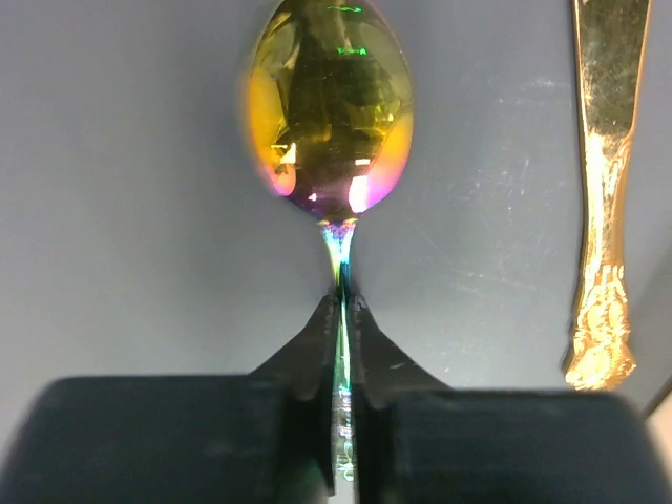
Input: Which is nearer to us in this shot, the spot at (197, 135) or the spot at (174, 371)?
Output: The spot at (197, 135)
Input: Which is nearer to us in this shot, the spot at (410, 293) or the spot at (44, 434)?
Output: The spot at (44, 434)
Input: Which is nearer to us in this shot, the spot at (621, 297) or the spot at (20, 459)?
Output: The spot at (20, 459)
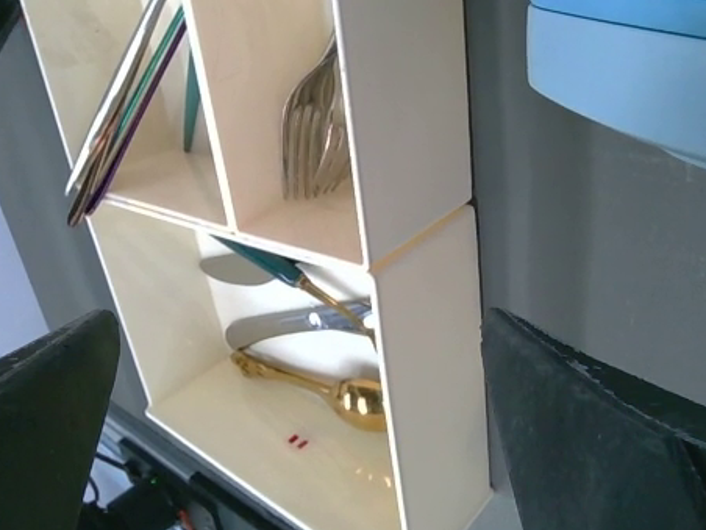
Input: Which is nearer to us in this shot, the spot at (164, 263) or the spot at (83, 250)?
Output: The spot at (164, 263)
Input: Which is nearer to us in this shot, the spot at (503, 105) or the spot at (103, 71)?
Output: The spot at (503, 105)
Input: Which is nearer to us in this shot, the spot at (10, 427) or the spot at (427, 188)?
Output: The spot at (10, 427)
